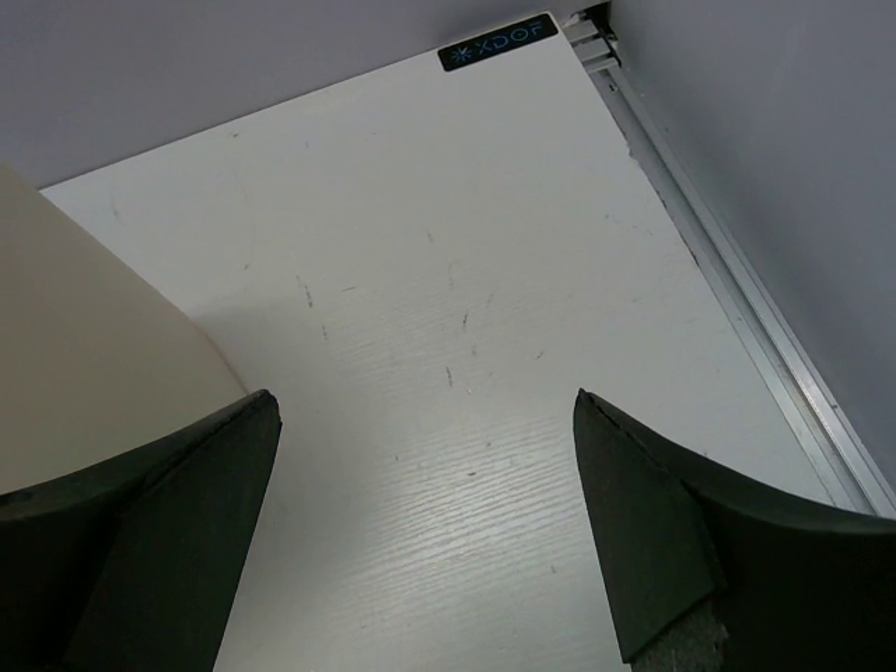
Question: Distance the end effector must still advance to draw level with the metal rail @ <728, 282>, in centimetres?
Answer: About 19.6cm, forward only.

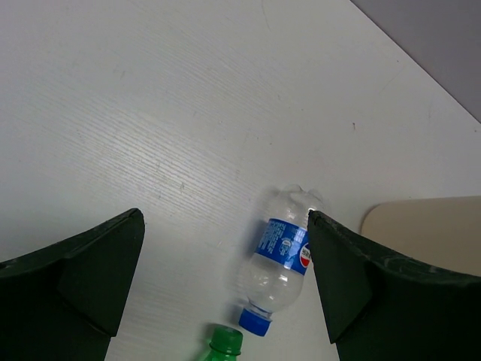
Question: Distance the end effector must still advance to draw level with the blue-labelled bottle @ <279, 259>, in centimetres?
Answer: About 4.5cm, forward only.

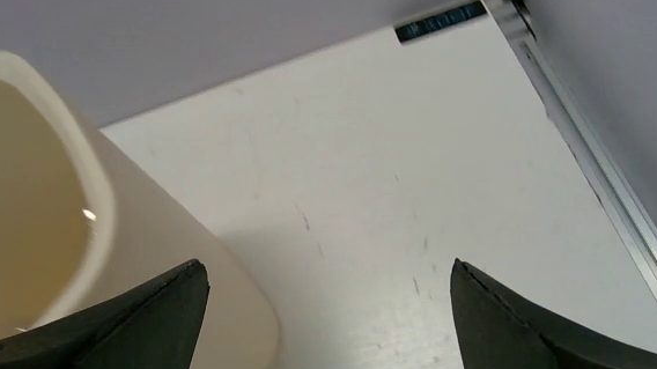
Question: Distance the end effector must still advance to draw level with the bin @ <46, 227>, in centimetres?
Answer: About 14.6cm, forward only.

